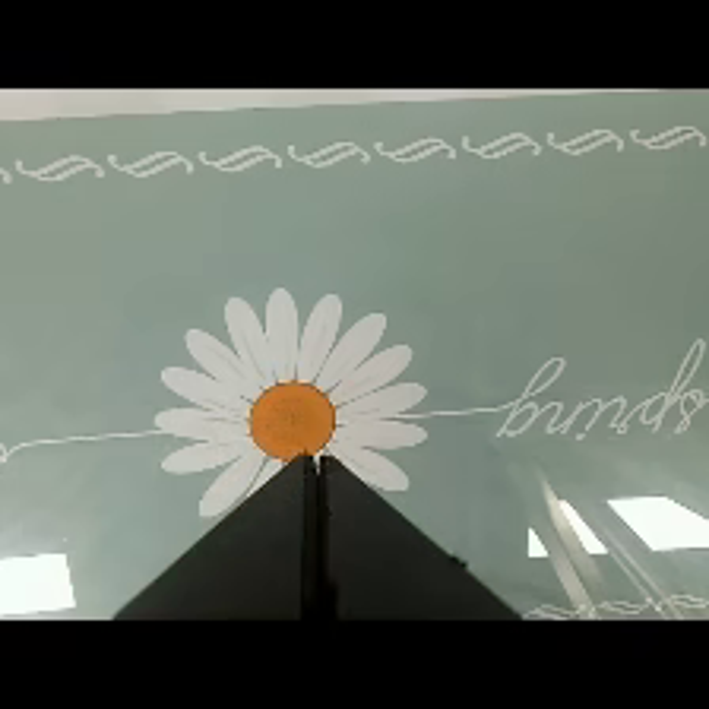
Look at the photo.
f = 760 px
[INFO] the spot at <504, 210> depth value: 0.319 m
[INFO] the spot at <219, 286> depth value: 0.315 m
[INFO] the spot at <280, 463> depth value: 0.340 m
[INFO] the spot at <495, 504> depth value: 0.359 m
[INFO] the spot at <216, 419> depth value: 0.331 m
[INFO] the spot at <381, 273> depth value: 0.321 m
